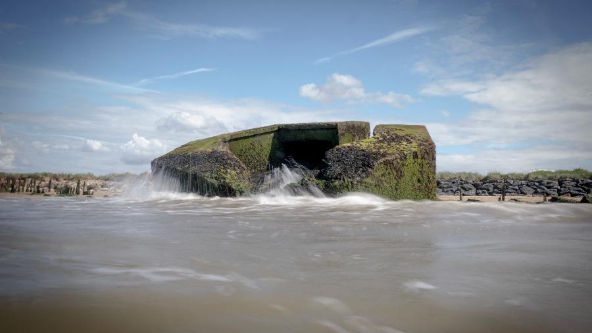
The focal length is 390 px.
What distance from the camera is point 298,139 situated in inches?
320

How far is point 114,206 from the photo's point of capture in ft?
21.1

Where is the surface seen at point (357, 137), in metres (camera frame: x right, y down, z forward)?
(1.19, -0.57, 7.55)

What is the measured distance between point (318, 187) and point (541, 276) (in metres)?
4.56

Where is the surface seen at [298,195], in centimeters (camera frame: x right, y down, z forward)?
(4, 50, 689)

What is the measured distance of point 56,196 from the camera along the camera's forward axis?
963cm

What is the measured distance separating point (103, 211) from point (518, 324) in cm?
549

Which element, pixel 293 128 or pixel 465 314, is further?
pixel 293 128

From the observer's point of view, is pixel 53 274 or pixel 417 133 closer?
pixel 53 274

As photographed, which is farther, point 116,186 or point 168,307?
point 116,186

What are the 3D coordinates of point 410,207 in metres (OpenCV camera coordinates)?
(1.62, 0.58, 5.50)

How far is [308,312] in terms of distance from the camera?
1.58m

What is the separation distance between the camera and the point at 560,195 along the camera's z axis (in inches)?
535

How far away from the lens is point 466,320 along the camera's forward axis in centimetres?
152

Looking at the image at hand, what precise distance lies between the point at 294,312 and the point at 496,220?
379cm

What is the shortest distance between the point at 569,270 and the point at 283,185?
211 inches

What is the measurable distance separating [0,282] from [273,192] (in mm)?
5467

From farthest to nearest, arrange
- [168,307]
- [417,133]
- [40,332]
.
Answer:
[417,133], [168,307], [40,332]

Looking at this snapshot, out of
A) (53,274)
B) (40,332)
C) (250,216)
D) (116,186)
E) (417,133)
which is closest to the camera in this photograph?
(40,332)

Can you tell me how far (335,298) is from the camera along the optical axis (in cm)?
174

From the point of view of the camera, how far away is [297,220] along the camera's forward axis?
14.2ft

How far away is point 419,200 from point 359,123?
196 cm

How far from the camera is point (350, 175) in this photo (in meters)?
6.32
